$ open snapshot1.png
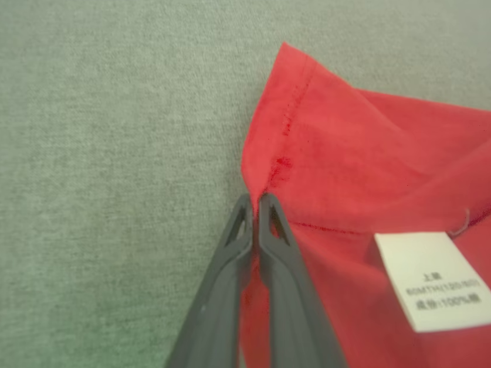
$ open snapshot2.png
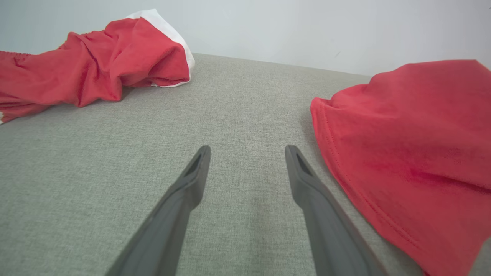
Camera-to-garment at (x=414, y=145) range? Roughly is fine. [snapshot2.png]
about 154 millimetres
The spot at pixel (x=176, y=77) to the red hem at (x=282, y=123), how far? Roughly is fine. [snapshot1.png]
about 61 millimetres
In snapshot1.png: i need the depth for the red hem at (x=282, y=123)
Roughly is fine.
about 140 millimetres
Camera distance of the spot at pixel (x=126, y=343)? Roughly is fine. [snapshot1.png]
about 97 millimetres
